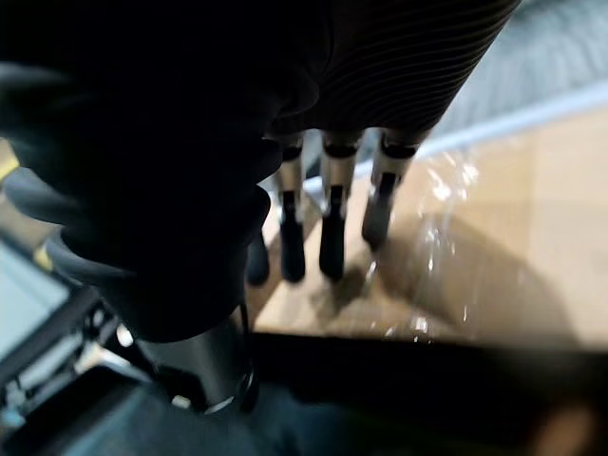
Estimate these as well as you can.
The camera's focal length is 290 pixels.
**Tell me the distance from the camera to the point at <300, 237>. Report lengths in mm.**
Approximately 143mm

**How far off is the point at <484, 47> from whoever took this picture, in mm?**
Approximately 66mm

**Estimate how far from the lens the point at <504, 331> is. Report lengths in mm.**
Approximately 100mm

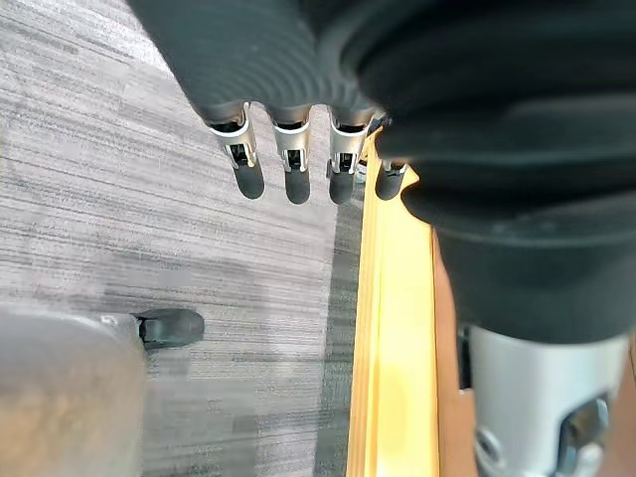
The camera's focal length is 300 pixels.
**Tell me the distance from the camera to the point at <322, 275>. Report lengths in mm.**
Approximately 718mm

**How far off is the point at <131, 98> from whoever took this picture, in mm?**
Approximately 566mm

**Estimate how far from the lens the point at <615, 447> is. Report lengths in mm.**
Approximately 351mm

